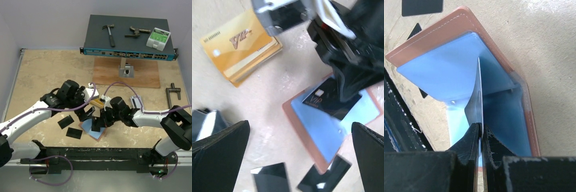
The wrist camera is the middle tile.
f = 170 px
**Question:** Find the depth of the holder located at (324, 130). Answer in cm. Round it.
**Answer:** 24 cm

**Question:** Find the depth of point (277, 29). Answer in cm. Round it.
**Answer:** 12 cm

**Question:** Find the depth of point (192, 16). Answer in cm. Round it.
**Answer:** 28 cm

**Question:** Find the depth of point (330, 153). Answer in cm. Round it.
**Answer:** 23 cm

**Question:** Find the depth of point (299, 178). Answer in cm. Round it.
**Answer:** 28 cm

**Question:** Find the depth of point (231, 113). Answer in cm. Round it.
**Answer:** 28 cm

